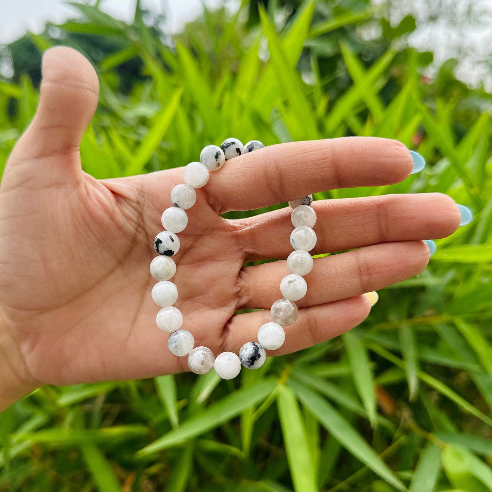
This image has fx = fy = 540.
What width must the gripper clear to close on the beaded bracelet located at (168, 270)?
Options: 3 centimetres | 5 centimetres
=> 5 centimetres
Measure the beaded bracelet located at (168, 270) for me, longest side.
Options: 7 centimetres | 4 centimetres
=> 7 centimetres
